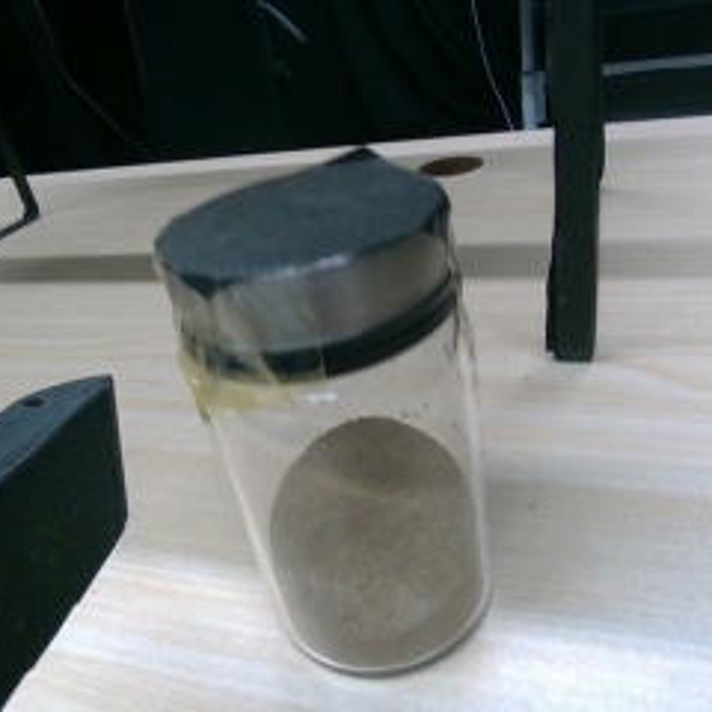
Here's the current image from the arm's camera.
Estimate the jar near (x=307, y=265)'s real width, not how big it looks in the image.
5 centimetres
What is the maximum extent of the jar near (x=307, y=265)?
11 centimetres
